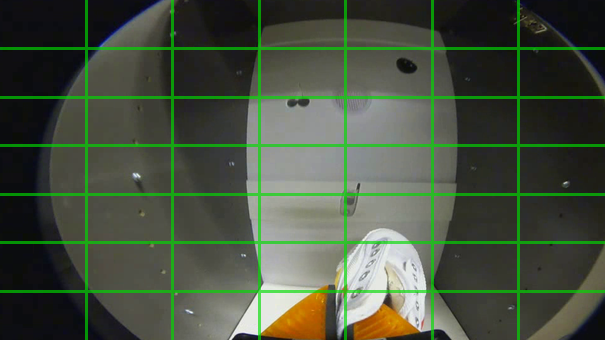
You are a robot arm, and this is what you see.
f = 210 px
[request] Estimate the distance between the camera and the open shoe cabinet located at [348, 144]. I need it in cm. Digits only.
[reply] 29.7
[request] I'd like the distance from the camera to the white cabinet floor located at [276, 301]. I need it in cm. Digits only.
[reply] 28.5
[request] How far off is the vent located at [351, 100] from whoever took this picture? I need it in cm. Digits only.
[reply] 29.3
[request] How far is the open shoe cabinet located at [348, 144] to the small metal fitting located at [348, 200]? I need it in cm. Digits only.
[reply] 9.7
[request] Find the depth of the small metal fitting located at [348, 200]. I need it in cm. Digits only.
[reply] 29.8
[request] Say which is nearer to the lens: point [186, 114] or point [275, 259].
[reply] point [186, 114]
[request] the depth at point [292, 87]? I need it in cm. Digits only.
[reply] 31.0
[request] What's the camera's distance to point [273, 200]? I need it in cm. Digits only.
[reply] 32.3
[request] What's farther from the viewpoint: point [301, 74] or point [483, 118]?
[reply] point [301, 74]
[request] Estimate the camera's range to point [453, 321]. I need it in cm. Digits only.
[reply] 16.0
